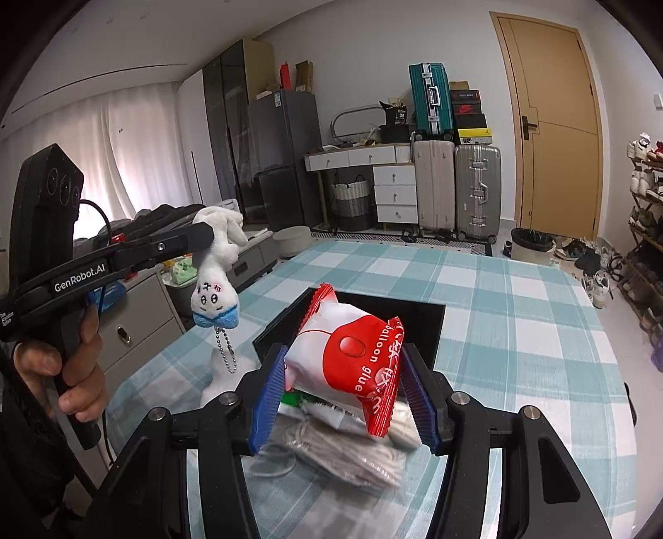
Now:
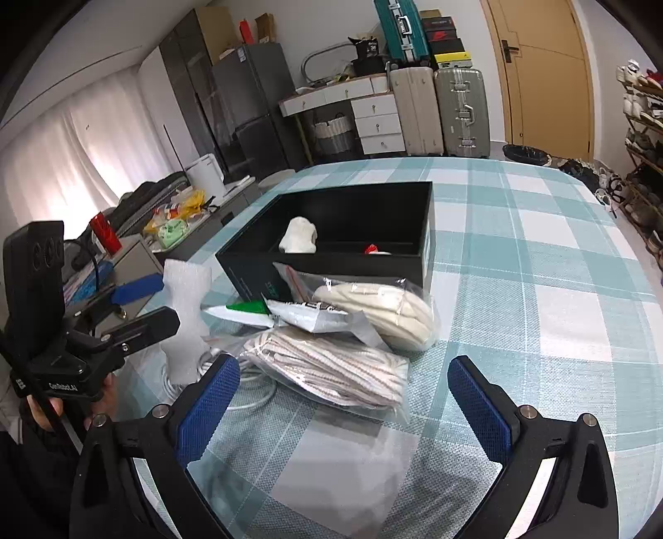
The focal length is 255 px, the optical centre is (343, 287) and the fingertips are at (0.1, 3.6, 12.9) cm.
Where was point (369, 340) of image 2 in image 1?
[380, 440]
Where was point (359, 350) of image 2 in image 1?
[371, 446]
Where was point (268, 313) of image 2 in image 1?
[299, 406]
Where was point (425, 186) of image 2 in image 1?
[440, 310]
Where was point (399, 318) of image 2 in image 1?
[406, 428]
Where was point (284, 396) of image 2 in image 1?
[302, 470]
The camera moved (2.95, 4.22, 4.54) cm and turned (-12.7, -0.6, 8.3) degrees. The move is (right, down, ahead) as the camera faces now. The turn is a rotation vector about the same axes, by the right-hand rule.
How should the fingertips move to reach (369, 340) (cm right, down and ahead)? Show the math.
Match in image 1: (380, 440)
Lens distortion: too large to triangulate
Depth ≈ 14.4 cm
Right of the camera = (x - centre x) · depth / focal length = (369 - 343) · 14.4 / 255 = 1.5 cm
Down from the camera = (y - centre y) · depth / focal length = (340 - 287) · 14.4 / 255 = 3.0 cm
Offset = (right, down, depth) - fingertips = (1.5, 3.0, 14.4) - (0.1, 3.6, 12.9) = (1.4, -0.6, 1.5) cm
Between the fingers? no
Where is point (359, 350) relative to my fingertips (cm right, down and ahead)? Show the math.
Match in image 1: (371, 446)
Lens distortion: too large to triangulate
Depth ≈ 14.1 cm
Right of the camera = (x - centre x) · depth / focal length = (359 - 343) · 14.1 / 255 = 0.9 cm
Down from the camera = (y - centre y) · depth / focal length = (350 - 287) · 14.1 / 255 = 3.5 cm
Offset = (right, down, depth) - fingertips = (0.9, 3.5, 14.1) - (0.1, 3.6, 12.9) = (0.8, -0.1, 1.2) cm
Between the fingers? maybe
